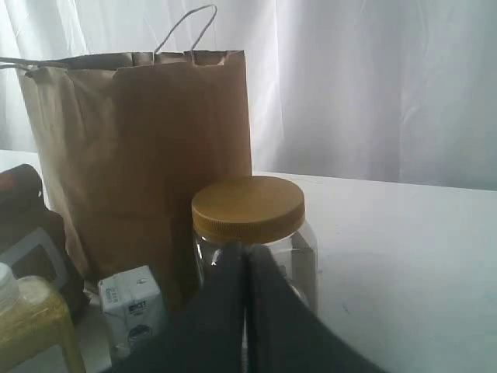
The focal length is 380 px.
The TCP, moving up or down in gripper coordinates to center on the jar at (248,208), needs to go 2.4 inches down.
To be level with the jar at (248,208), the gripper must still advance 6.6 inches.
